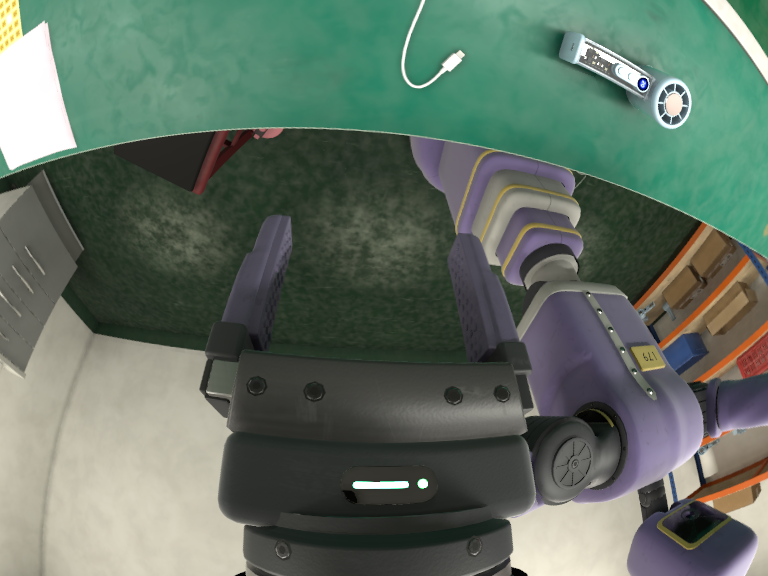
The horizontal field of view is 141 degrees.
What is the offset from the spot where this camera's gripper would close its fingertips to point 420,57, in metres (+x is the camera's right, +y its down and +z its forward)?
(0.040, -0.203, 0.116)

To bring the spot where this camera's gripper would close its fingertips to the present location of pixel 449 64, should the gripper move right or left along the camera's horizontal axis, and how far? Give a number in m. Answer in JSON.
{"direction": "right", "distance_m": 0.068}

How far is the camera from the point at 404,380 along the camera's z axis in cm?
6.9

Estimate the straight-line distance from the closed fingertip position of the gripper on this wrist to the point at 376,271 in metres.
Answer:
1.45

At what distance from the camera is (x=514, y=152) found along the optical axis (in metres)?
0.33

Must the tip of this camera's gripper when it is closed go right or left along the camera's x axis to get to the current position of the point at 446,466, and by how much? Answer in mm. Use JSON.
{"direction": "right", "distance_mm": 17}

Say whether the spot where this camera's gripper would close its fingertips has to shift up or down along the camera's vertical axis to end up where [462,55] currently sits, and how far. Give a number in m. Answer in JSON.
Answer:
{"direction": "up", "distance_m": 0.204}

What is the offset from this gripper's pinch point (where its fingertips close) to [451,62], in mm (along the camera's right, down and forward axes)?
(70, -197, 114)

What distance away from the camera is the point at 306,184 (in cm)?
117.3

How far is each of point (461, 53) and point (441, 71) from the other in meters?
0.03

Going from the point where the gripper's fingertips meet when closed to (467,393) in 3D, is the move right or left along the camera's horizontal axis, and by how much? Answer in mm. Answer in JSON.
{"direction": "right", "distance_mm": 24}

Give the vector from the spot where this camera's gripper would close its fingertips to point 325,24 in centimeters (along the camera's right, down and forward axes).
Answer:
(-5.0, -22.4, 8.6)

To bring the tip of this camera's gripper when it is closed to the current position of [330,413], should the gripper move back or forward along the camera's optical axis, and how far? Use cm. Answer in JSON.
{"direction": "back", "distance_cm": 6.7}

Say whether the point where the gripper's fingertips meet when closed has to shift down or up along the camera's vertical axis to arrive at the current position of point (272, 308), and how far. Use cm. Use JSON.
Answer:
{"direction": "down", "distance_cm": 2.8}

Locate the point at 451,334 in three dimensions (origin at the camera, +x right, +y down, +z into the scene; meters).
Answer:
(0.458, 0.316, 2.073)

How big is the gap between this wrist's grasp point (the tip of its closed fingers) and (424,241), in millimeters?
1328

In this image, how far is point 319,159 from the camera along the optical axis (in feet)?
3.58

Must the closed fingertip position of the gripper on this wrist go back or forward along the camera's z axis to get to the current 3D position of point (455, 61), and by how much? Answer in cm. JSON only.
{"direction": "forward", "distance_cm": 11.3}
